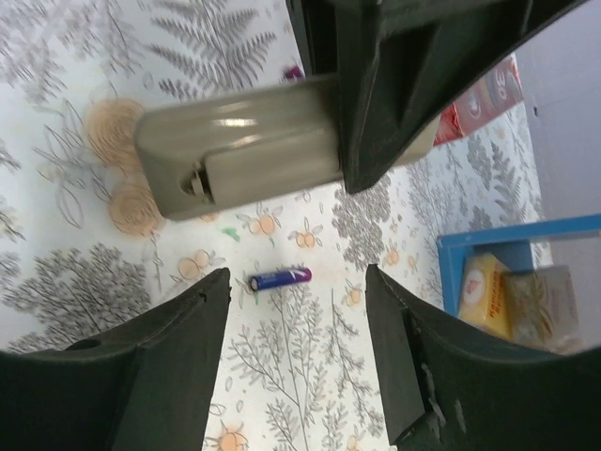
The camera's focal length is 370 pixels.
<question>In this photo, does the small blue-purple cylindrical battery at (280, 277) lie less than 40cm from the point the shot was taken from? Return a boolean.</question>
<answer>True</answer>
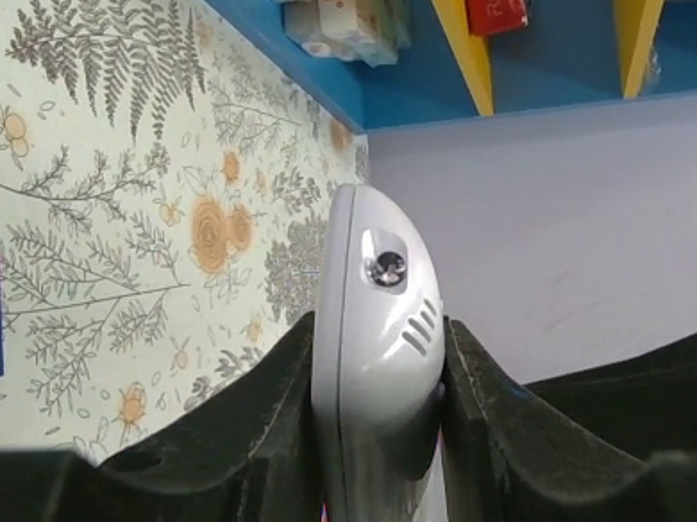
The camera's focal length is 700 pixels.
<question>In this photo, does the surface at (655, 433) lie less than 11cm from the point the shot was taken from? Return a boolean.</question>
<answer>False</answer>
